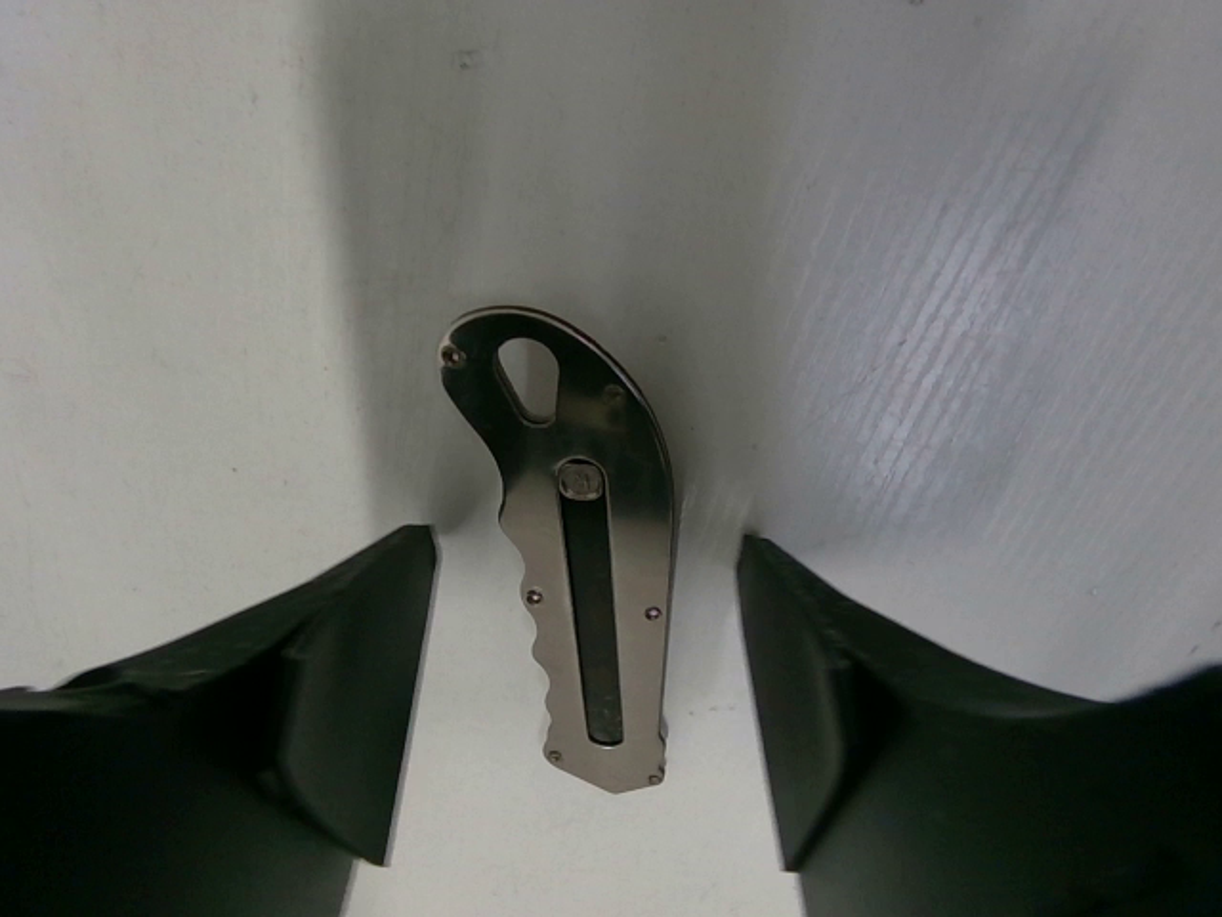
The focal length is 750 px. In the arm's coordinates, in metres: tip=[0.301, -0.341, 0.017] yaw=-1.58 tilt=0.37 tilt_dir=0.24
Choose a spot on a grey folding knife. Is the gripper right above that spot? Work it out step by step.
Grey folding knife: pixel (583, 574)
Spot straight below the gripper: (580, 549)
Error right in the image ≈ 0.000 m
Error up in the image ≈ -0.005 m
Image right, in the arm's axes = (cos(yaw), sin(yaw)) = (cos(-1.58), sin(-1.58)) = (-0.009, -1.000)
Image up, in the arm's axes = (-sin(yaw), cos(yaw)) = (1.000, -0.009)
Move = error right × image right + error up × image up = 0.000 × (-0.009, -1.000) + (-0.005) × (1.000, -0.009) = (-0.005, 0.000) m
New position = tip + move = (0.301, -0.341) + (-0.005, 0.000) = (0.296, -0.341) m
Distance to move = √((-0.005)² + 0.000²) = 0.005 m
Lined up (within 0.02 m)? 0.005 < 0.02, so yes
